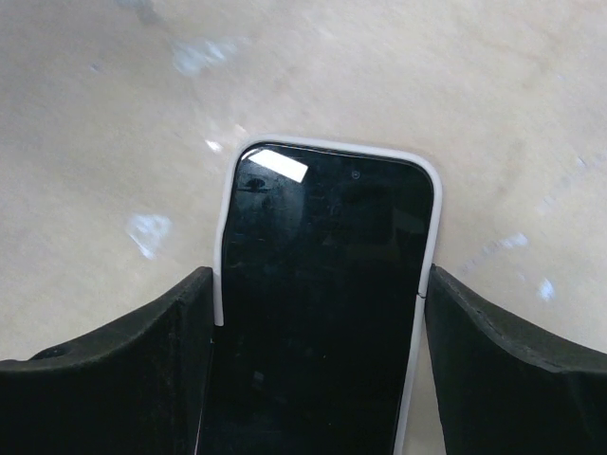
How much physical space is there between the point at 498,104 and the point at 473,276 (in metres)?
0.063

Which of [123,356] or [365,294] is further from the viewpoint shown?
[365,294]

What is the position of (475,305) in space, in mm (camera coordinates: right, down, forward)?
(44, 20, 102)

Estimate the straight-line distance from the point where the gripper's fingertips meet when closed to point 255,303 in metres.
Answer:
0.026

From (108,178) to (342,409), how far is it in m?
0.124

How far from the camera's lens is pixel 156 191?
161mm

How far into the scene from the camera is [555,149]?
0.474ft

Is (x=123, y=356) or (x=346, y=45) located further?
(x=346, y=45)

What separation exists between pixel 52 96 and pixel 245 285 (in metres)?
0.106

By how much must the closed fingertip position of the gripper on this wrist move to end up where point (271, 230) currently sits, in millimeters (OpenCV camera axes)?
(-18, -16, 1)

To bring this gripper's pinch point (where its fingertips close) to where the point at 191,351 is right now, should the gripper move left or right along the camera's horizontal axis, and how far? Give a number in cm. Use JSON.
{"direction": "left", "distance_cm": 3.8}

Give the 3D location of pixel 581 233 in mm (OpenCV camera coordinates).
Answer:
(102, 2, 144)

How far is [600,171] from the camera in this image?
0.143m

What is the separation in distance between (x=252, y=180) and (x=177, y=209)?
3.3 cm

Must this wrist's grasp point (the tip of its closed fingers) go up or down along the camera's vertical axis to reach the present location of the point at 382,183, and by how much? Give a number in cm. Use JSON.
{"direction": "up", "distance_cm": 3.3}

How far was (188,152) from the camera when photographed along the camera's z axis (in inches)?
6.27

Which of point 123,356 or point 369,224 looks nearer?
point 123,356

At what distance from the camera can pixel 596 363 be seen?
0.207ft

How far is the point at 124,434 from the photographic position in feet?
0.254

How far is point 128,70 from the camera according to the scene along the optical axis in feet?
0.528

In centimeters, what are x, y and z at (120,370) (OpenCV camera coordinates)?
(-3.3, 2.6, 7.6)

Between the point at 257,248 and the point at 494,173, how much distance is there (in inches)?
3.57

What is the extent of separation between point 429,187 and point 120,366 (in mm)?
112

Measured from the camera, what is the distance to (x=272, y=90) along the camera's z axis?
0.508 feet

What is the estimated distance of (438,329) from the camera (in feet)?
0.405
